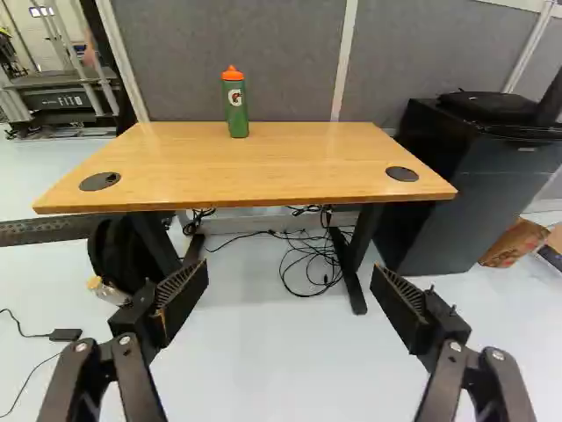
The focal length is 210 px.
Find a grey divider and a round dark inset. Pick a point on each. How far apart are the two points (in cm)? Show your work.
Grey divider: at (180, 41), depth ≈ 75.7 cm
Round dark inset: at (100, 180), depth ≈ 52.7 cm
Gap across the image ≈ 56.2 cm
Depth gap = 75.7 − 52.7 = 23.0 cm
Total distance = √(gap across the image² + depth gap²) = √(56.2² + 23.0²) = 60.7 cm
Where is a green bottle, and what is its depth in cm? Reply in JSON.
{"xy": [233, 78], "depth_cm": 65.8}
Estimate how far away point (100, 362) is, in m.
0.100
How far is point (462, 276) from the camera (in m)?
1.119
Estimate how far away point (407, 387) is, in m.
0.747
